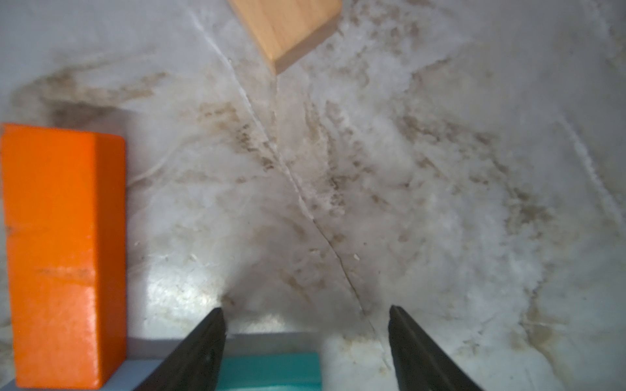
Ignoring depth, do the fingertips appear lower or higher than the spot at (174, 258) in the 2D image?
lower

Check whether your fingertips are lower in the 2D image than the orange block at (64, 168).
yes

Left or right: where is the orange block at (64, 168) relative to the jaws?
left

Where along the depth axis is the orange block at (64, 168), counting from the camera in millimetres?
71

